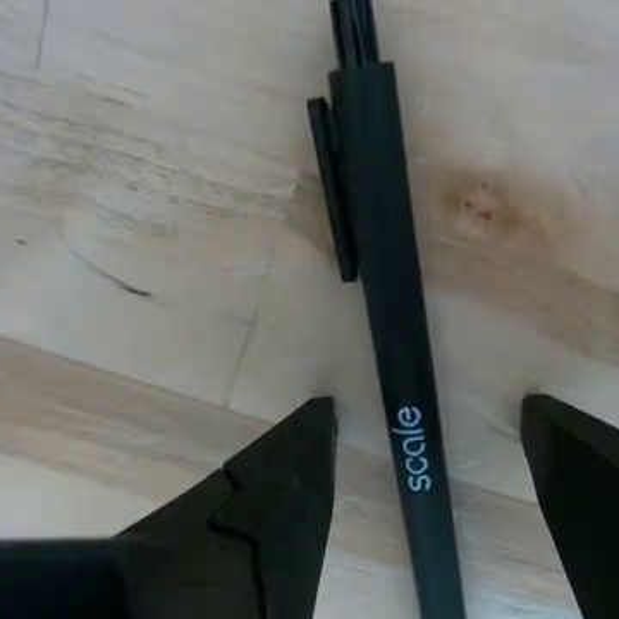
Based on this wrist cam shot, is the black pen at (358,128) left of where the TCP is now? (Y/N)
Y.
